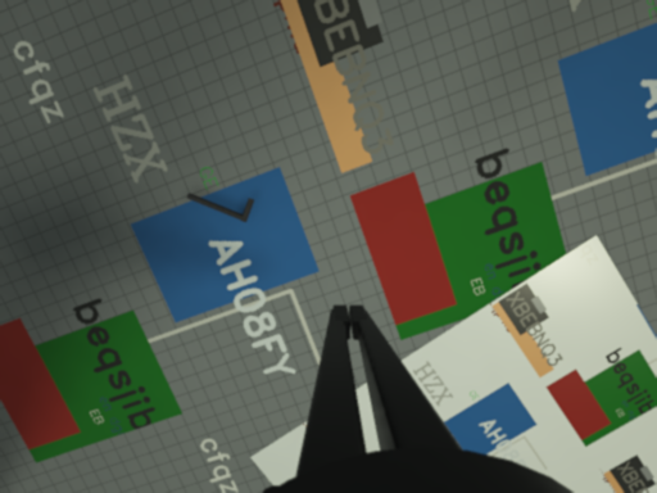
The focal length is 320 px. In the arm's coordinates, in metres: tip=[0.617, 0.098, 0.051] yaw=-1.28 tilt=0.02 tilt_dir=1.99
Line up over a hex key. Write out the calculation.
Hex key: at (223, 209)
Where the gripper would land: (343, 279)
Offset right in the image ≈ -0.080 m
Offset up in the image ≈ 0.049 m
Image right, in the arm's axes = (cos(yaw), sin(yaw)) = (cos(-1.28), sin(-1.28)) = (0.287, -0.958)
Image up, in the arm's axes = (-sin(yaw), cos(yaw)) = (0.958, 0.287)
Move = offset right · image right + offset up · image up = -0.080 · (0.287, -0.958) + 0.049 · (0.958, 0.287) = (0.024, 0.091) m
Goal = tip + move = (0.617, 0.098) + (0.024, 0.091) = (0.641, 0.189) m
Distance to move = √(0.024² + 0.091²) = 0.094 m
Already lined up (within 0.02 m)? 0.094 ≥ 0.02, so no
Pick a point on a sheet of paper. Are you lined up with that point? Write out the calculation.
Sheet of paper: at (539, 381)
Where the gripper would land: (343, 279)
Offset right in the image ≈ 0.143 m
Offset up in the image ≈ -0.078 m
Image right, in the arm's axes = (cos(yaw), sin(yaw)) = (cos(-1.28), sin(-1.28)) = (0.287, -0.958)
Image up, in the arm's axes = (-sin(yaw), cos(yaw)) = (0.958, 0.287)
Move = offset right · image right + offset up · image up = 0.143 · (0.287, -0.958) + (-0.078) · (0.958, 0.287) = (-0.034, -0.159) m
Goal = tip + move = (0.617, 0.098) + (-0.034, -0.159) = (0.583, -0.061) m
Distance to move = √((-0.034)² + (-0.159)²) = 0.163 m
Lined up (within 0.02 m)? 0.163 ≥ 0.02, so no
